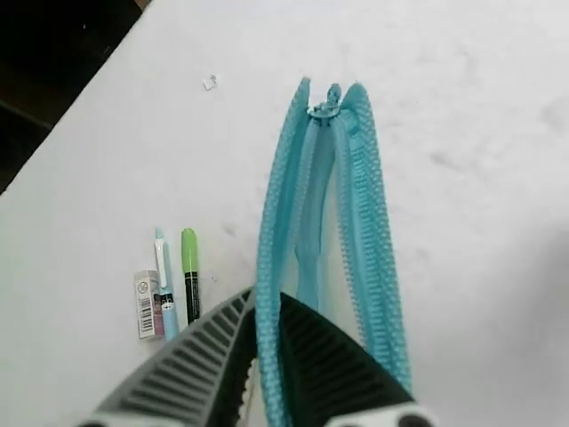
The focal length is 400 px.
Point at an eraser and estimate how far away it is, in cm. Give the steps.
Pixel: (147, 305)
Endpoints: (146, 270), (151, 337)
Apparent size = √((151 - 146)² + (337 - 270)²) = 67 px
Real size ≈ 5.8 cm
Depth = focal length × real size / apparent size = 400 × 5.8 / 67 = 34.6 cm
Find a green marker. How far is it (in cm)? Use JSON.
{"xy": [188, 275], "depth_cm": 35.1}
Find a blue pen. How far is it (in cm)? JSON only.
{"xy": [164, 286], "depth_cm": 35.6}
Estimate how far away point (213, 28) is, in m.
0.42
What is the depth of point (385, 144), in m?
0.33
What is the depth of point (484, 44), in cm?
32.0
